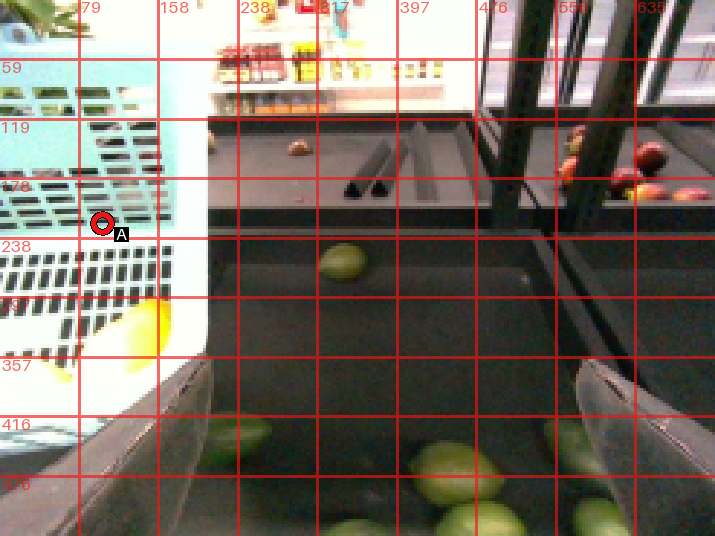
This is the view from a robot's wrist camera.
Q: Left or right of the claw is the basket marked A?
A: I'd say left.
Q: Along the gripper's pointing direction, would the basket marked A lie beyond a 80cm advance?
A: Nope.
